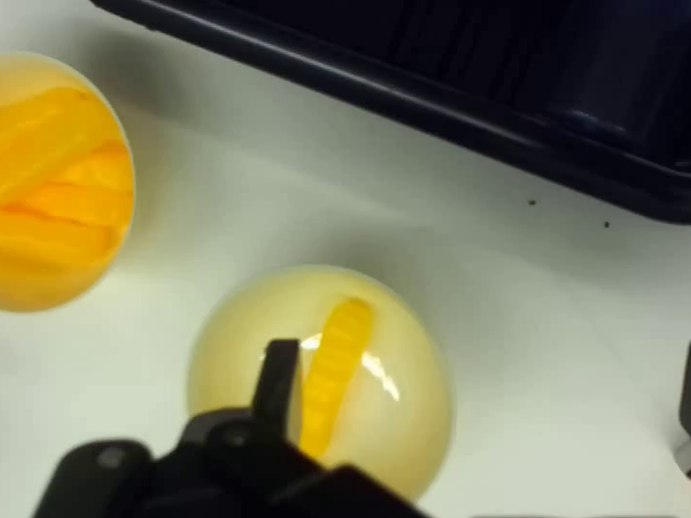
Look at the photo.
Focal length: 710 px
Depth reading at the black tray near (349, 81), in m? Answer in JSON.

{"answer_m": 0.20}

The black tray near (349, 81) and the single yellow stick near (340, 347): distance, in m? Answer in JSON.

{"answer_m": 0.08}

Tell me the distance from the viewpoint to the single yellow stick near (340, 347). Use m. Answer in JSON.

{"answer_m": 0.22}

